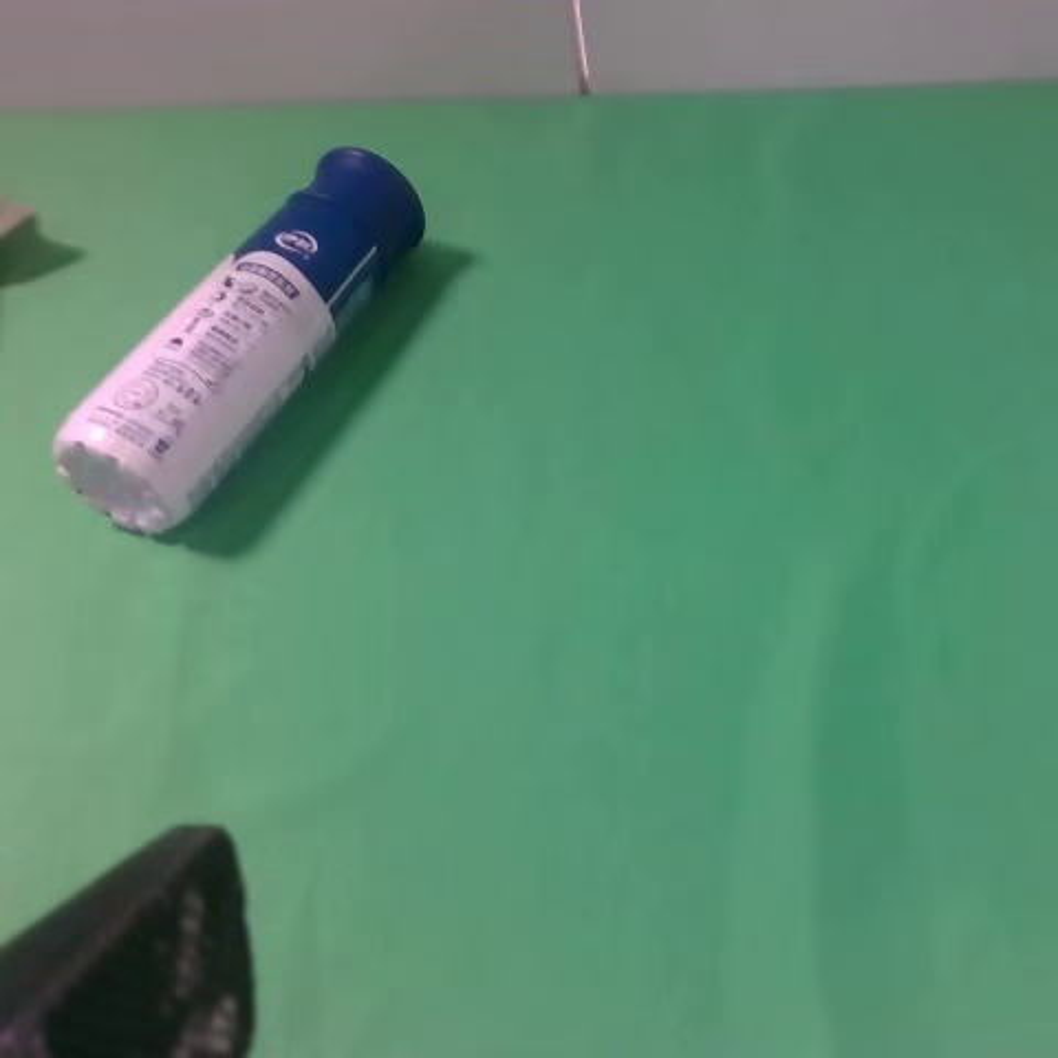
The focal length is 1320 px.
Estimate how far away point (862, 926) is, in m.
0.36
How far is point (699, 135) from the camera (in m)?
0.62
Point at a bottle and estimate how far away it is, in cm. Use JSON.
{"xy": [232, 333], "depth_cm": 46.3}
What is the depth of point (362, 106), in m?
0.65
